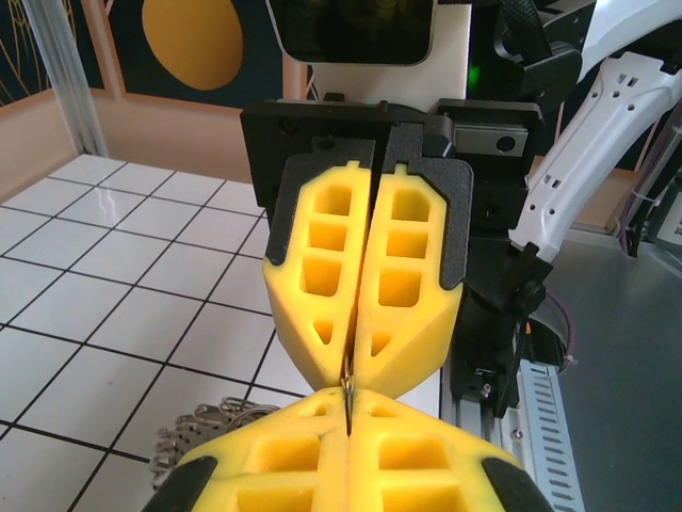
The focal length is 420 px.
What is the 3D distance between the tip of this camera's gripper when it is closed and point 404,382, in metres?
0.023

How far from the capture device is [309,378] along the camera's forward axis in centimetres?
11.1

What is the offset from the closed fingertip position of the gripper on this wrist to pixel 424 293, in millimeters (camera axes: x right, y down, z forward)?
(20, -25, 12)

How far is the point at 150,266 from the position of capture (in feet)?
1.898

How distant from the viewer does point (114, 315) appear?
19.94 inches

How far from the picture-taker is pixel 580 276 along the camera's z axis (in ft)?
2.061

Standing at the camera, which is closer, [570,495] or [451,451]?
[451,451]

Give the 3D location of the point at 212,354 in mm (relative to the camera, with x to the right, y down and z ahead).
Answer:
(-143, 108, 474)

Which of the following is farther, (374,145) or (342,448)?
(374,145)

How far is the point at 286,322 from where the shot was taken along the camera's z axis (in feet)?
0.362

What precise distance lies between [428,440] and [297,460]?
0.076 ft

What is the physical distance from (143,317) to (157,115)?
0.464 metres

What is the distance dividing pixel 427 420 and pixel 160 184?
0.765 meters

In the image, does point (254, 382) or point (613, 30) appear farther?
point (254, 382)

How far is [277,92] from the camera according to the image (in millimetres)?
727

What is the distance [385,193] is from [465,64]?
0.057 meters

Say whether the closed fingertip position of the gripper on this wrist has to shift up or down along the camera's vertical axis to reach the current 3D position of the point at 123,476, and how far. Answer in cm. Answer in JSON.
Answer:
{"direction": "down", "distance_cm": 15.8}

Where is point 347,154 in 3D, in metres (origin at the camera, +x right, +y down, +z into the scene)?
(0.003, -0.032, 0.129)

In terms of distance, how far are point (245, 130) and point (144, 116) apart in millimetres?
781

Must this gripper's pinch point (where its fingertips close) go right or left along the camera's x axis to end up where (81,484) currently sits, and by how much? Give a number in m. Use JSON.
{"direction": "left", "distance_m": 0.223}

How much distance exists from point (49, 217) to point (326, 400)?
72.4 cm

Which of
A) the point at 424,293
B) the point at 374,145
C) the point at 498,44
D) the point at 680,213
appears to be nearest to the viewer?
the point at 424,293

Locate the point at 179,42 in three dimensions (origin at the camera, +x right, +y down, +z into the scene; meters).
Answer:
(-0.271, -0.367, 0.709)

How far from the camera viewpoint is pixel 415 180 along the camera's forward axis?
120mm

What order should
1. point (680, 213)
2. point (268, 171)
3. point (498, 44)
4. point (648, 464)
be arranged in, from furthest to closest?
point (680, 213) > point (648, 464) > point (498, 44) > point (268, 171)

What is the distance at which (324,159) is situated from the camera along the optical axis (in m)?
0.127

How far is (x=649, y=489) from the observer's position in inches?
15.48
